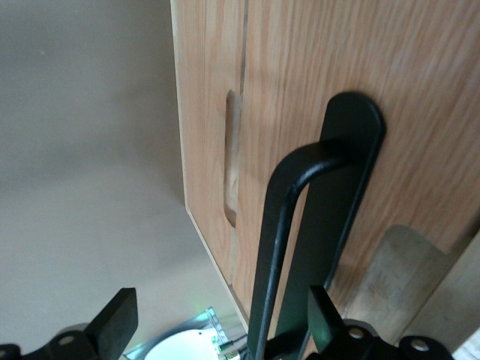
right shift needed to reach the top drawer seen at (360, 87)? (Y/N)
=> Y
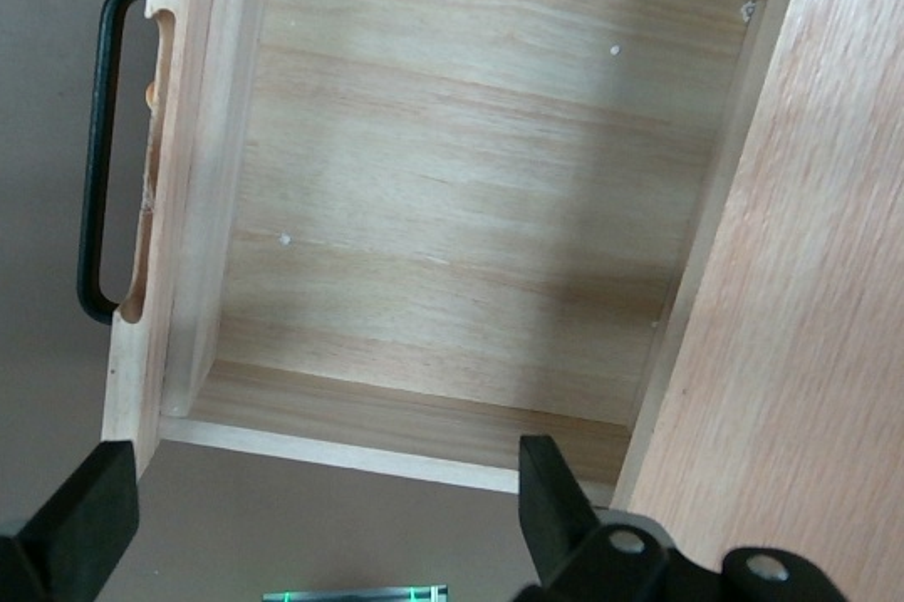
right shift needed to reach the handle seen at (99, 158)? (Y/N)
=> N
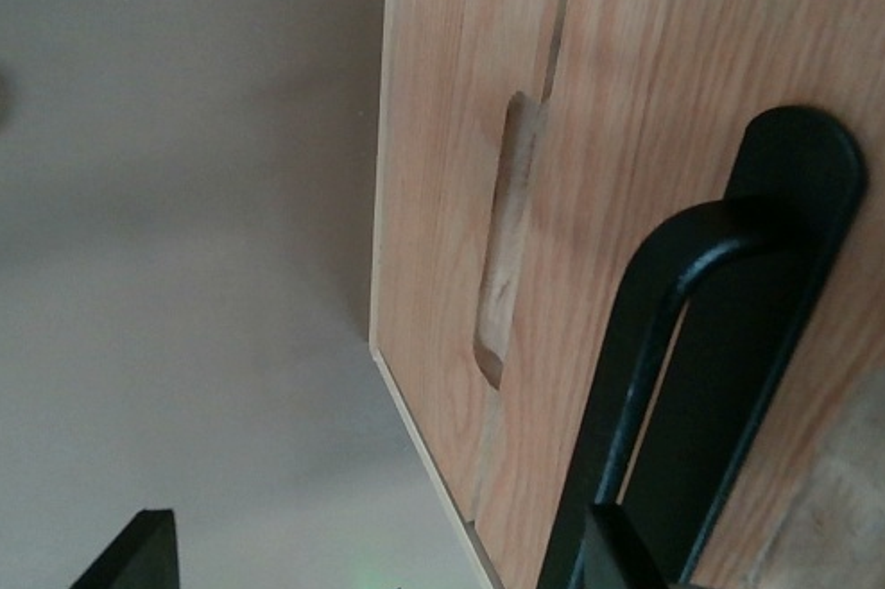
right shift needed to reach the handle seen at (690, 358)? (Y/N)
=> Y
